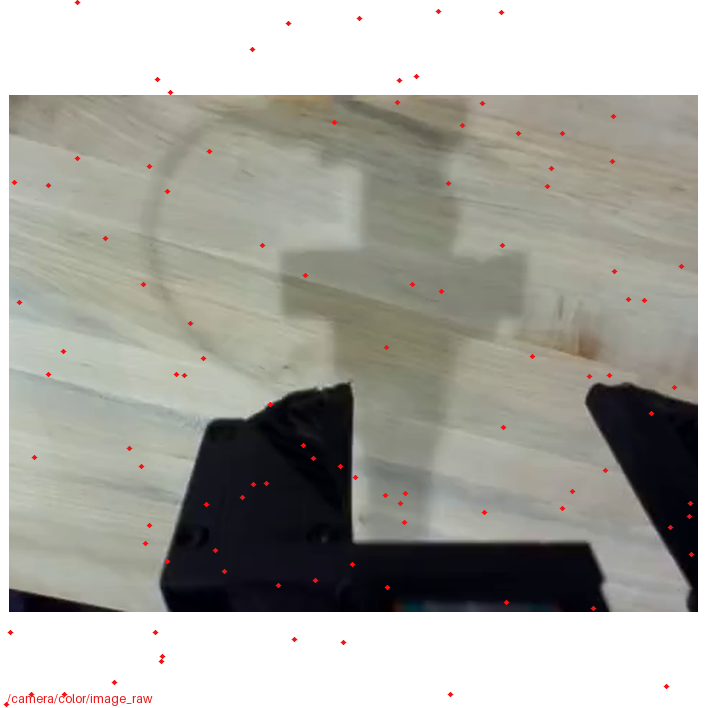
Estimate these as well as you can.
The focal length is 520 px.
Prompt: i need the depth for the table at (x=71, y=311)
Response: 424 mm

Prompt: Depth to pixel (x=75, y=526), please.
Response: 479 mm

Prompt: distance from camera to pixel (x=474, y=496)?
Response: 480 mm

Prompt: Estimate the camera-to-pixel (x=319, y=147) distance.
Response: 393 mm

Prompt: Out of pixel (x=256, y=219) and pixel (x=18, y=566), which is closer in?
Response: pixel (x=256, y=219)

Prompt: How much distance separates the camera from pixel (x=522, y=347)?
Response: 440 mm

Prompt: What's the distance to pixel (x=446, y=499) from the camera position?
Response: 480 mm

